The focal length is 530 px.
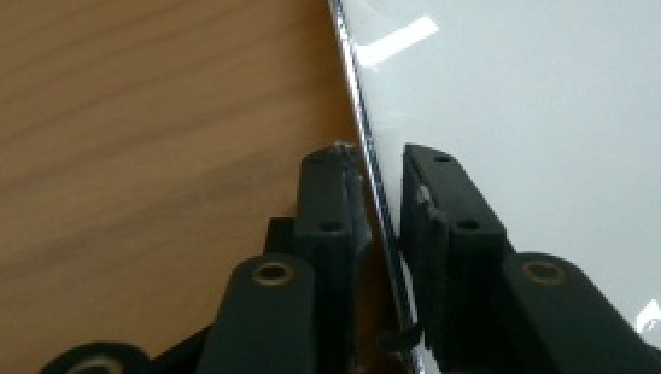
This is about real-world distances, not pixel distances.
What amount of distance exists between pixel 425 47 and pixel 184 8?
83 mm

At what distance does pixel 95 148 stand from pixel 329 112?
0.07m

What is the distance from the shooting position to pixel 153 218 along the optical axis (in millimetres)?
153

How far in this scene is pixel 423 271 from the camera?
0.09m

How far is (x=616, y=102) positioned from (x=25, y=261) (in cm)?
19.4

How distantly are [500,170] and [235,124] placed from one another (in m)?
0.08

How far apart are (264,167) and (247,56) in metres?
0.04

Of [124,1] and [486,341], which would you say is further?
[124,1]

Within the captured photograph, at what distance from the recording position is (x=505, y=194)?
163 millimetres

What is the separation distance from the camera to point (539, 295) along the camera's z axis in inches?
2.69

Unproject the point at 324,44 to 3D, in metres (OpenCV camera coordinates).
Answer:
(-0.002, -0.046, 0.168)

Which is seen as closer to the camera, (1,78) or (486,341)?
(486,341)

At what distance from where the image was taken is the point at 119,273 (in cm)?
15.0

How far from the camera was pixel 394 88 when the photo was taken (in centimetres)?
17.0

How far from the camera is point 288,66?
6.52 inches

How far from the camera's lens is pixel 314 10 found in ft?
0.56

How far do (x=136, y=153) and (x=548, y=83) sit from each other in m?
0.14

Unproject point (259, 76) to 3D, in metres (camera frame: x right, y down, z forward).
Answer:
(-0.023, -0.035, 0.164)

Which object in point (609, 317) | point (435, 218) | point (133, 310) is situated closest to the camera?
point (609, 317)

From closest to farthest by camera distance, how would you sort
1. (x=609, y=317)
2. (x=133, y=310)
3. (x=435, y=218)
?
(x=609, y=317) < (x=435, y=218) < (x=133, y=310)

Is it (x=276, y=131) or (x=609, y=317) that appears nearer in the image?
(x=609, y=317)

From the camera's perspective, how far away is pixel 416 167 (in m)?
0.11

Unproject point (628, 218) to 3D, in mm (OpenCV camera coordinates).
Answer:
(93, 10, 164)
